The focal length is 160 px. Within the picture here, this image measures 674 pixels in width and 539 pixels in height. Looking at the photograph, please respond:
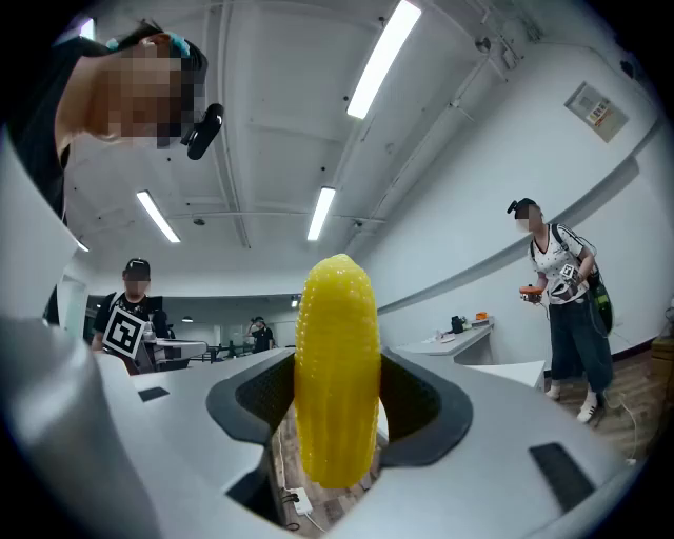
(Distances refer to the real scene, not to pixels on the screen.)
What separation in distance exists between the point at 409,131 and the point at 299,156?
5.381ft

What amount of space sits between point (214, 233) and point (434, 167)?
180.71 inches

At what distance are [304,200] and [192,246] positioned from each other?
3.202 metres

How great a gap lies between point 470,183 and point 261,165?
2.936 meters

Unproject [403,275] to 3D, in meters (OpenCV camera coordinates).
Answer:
(1.214, 0.133, 2.832)

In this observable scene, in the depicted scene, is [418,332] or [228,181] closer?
[228,181]

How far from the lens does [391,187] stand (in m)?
2.327

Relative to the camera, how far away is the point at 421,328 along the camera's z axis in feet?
8.315

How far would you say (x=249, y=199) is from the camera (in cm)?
250.1

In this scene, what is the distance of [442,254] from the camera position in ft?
6.779

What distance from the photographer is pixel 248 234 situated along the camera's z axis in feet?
10.709

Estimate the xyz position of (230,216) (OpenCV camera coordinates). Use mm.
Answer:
(-2218, -1062, 2816)

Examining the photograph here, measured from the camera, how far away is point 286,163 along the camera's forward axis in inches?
83.17

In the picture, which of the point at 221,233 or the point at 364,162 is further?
the point at 221,233

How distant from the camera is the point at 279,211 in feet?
9.787

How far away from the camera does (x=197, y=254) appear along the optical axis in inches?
126.54

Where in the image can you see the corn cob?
[337,370]

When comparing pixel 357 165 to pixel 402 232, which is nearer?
pixel 357 165
